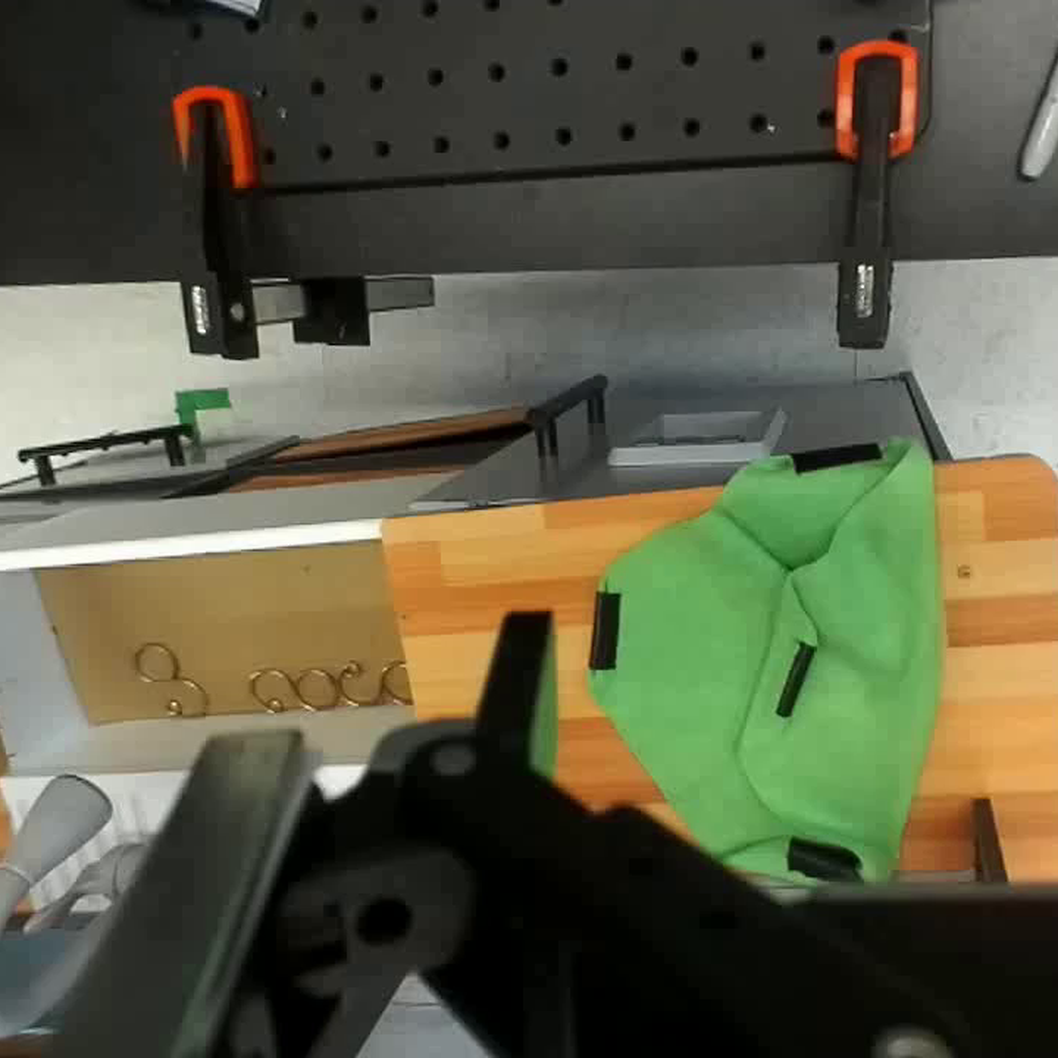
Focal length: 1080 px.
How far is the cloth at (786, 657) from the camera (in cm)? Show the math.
Physical span ≈ 19.1 cm
Endpoints: (594, 653), (941, 661)
Apparent span = √((941 - 594)² + (661 - 653)²) = 347 px
Depth = focal length · physical span / apparent span = 1080 · 19.1 / 347 = 59.4 cm
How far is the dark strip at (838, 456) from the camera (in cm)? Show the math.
Physical span ≈ 4.7 cm
Endpoints: (794, 464), (880, 449)
Apparent span = √((880 - 794)² + (464 - 449)²) = 87 px
Depth = focal length · physical span / apparent span = 1080 · 4.7 / 87 = 58.3 cm
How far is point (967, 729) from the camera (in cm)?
62.7
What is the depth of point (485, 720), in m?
0.12
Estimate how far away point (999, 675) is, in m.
0.62
